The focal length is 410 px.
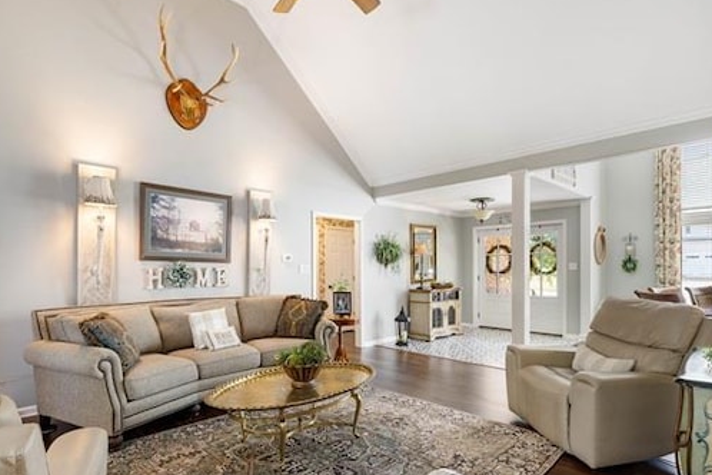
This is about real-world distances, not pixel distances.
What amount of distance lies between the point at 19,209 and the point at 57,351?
1427 millimetres

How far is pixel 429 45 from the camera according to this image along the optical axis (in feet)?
14.6

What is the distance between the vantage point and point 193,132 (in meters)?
4.68

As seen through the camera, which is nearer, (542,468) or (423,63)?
(542,468)

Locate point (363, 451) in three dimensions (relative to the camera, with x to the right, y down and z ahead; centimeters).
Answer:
(5, 146, 272)

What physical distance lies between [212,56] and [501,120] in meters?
3.42

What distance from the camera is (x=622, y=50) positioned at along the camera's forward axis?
12.2ft

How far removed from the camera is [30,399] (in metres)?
3.40

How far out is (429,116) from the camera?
5.23m

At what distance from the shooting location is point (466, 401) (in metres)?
3.82

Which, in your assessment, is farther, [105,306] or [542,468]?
[105,306]

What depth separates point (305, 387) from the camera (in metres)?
2.75

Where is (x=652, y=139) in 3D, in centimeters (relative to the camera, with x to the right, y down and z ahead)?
(288, -94, 418)

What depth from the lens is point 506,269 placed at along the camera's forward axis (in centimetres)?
808

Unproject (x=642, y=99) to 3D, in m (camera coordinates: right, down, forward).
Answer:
(2.66, -1.27, 4.02)

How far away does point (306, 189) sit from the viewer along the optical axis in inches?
230

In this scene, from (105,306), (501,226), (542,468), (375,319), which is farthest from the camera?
(501,226)

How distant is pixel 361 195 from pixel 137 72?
3521 mm

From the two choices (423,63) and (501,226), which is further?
(501,226)

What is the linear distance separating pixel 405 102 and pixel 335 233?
3425 mm

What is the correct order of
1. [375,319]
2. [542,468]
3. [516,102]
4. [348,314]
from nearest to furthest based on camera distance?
[542,468] → [516,102] → [348,314] → [375,319]

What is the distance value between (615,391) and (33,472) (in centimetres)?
289

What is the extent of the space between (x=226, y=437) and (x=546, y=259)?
6578 mm
